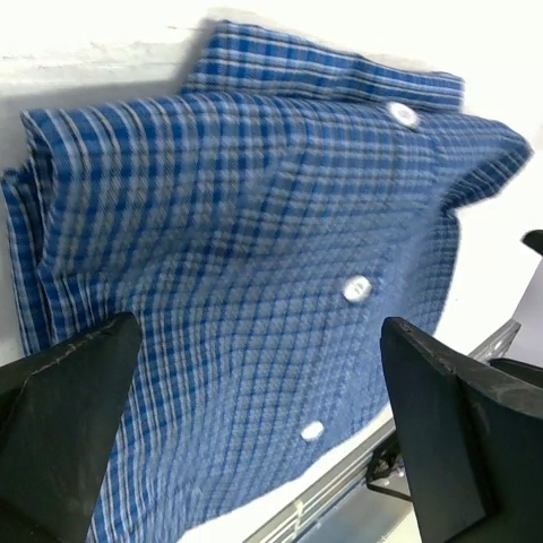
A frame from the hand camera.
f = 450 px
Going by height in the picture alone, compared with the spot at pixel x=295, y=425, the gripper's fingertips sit higher.
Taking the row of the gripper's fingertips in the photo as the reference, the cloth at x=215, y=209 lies above it.
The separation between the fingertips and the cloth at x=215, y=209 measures 4.2 centimeters.
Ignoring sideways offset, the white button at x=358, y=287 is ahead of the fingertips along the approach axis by 4.1 centimeters.
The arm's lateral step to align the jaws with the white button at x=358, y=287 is 4.3 centimeters right.
